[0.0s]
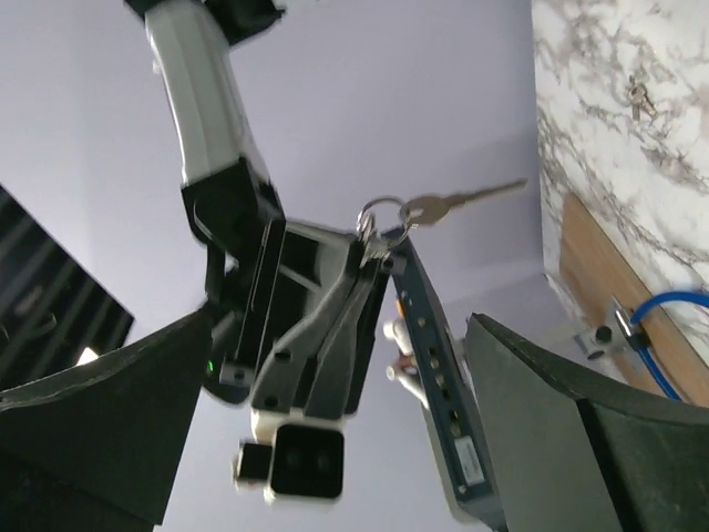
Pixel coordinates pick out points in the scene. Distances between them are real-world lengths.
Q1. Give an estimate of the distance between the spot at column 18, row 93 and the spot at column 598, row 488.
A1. Straight line: 90.4 cm.

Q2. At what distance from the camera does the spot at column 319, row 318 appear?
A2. Its depth is about 17.7 cm.

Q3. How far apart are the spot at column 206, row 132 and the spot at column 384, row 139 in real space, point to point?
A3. approx 52.7 cm

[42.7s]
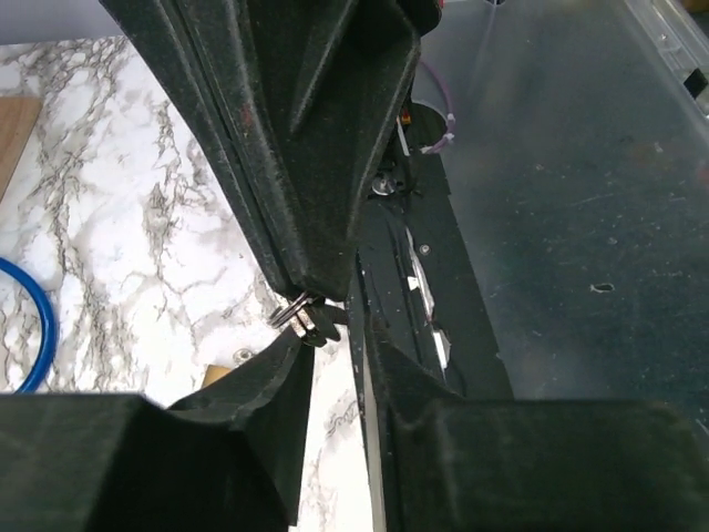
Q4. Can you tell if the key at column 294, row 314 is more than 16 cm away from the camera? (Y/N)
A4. N

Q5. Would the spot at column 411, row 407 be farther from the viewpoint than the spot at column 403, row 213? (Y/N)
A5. N

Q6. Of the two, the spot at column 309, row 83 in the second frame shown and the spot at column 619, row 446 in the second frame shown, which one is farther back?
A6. It's the spot at column 309, row 83 in the second frame shown.

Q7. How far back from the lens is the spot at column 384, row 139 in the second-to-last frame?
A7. I'd say 81.6 cm.

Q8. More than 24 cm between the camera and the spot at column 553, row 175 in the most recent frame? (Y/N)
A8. Y

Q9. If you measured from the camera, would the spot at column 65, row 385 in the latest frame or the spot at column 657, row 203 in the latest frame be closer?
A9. It's the spot at column 65, row 385 in the latest frame.

